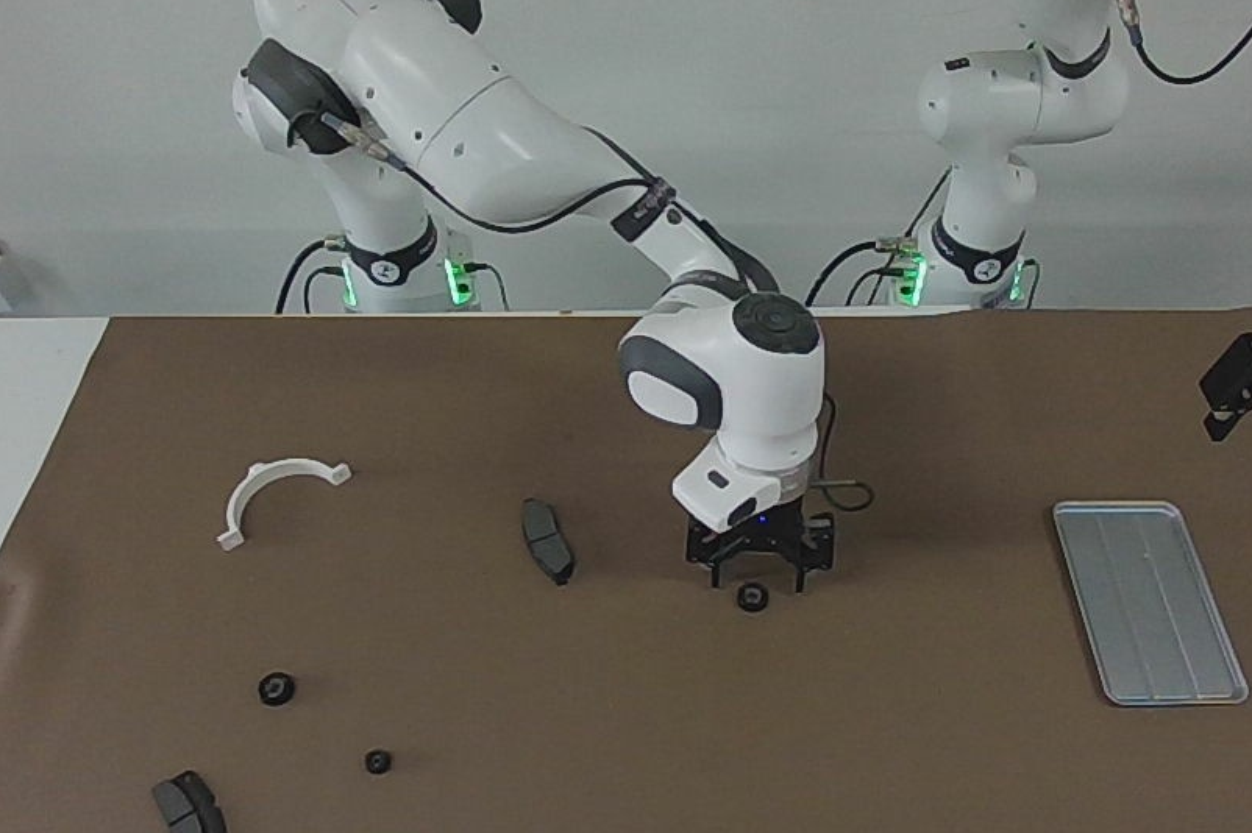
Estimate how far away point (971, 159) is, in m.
1.19
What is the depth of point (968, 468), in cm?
110.5
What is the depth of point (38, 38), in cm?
154.1
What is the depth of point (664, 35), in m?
1.60
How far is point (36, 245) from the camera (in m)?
1.87
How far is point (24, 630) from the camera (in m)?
0.95
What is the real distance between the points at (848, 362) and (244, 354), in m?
0.75
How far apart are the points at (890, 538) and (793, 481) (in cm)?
25.0
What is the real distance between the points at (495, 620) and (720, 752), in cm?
26.7
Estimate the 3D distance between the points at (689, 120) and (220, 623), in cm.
120.5
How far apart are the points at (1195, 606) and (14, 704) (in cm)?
117.2
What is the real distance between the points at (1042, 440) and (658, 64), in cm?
96.9
